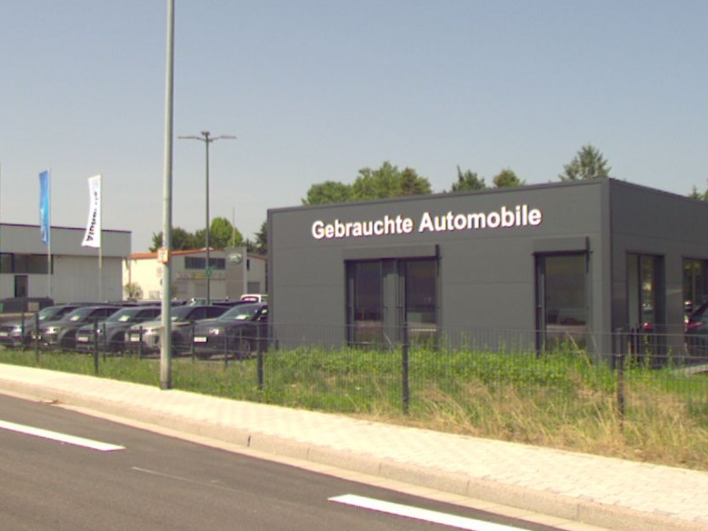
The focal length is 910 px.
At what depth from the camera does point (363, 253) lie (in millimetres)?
22781

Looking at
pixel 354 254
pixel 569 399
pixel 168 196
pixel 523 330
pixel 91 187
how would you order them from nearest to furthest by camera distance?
pixel 168 196 < pixel 569 399 < pixel 523 330 < pixel 354 254 < pixel 91 187

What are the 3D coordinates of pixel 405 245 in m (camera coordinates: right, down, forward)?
(1.22, -0.49, 22.07)

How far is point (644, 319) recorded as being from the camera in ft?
73.2

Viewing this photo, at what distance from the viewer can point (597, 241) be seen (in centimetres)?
1917

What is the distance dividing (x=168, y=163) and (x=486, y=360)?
9.11 m

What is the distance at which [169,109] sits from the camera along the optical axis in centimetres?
1379

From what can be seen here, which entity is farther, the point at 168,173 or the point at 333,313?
the point at 333,313

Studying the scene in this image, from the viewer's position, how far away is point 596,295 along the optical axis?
23076mm

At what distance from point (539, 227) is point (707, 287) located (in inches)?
273

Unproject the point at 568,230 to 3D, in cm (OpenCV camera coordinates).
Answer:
(450, -73, 1957)

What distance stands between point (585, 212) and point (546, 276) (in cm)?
163

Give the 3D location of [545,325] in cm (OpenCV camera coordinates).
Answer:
(413, 126, 2004)

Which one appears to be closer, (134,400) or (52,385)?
(134,400)

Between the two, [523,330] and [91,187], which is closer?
[523,330]

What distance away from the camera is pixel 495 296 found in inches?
812

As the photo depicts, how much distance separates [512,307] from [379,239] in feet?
12.9

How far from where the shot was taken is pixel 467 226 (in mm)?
20941

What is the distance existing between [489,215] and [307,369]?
563 cm

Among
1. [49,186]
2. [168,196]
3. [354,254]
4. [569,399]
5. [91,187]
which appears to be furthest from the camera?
[91,187]

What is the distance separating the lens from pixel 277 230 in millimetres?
24663

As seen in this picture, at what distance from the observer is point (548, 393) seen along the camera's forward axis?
18184 millimetres

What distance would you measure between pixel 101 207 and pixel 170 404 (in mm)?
35046
